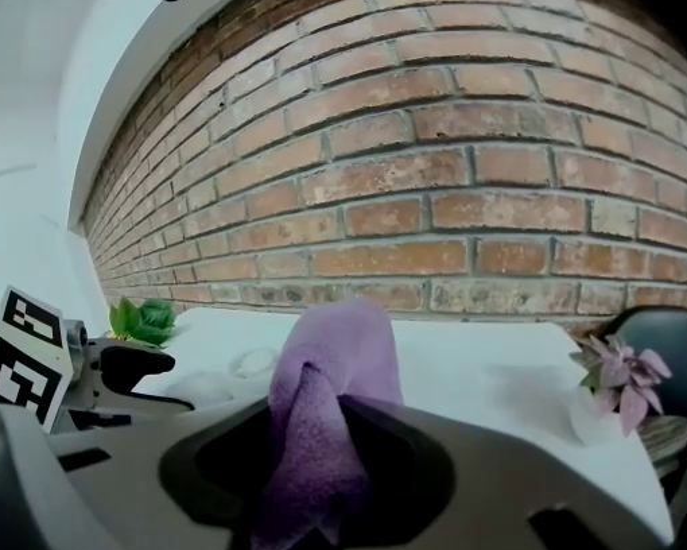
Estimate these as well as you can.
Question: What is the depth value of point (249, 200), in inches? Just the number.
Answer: 13

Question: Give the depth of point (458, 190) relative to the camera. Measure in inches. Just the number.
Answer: 10

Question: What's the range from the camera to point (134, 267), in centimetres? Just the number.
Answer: 60

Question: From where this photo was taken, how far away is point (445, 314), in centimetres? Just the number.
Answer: 30

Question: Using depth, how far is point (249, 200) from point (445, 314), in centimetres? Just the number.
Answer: 38

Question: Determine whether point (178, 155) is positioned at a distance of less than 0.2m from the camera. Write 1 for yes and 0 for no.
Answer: 0

